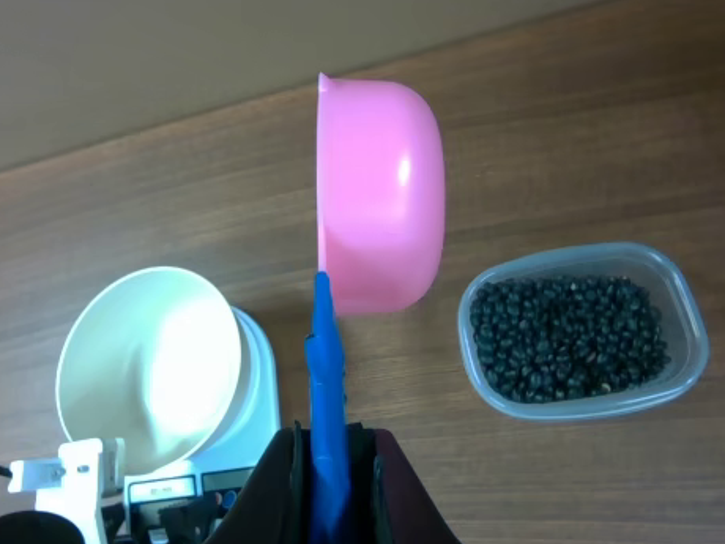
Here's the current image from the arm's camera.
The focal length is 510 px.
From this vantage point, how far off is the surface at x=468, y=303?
Somewhere near 15.6 inches.
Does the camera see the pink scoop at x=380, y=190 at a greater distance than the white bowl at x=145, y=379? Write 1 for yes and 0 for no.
0
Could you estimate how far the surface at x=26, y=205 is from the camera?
Approximately 24.7 inches.
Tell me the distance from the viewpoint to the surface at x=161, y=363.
Close to 18.6 inches.
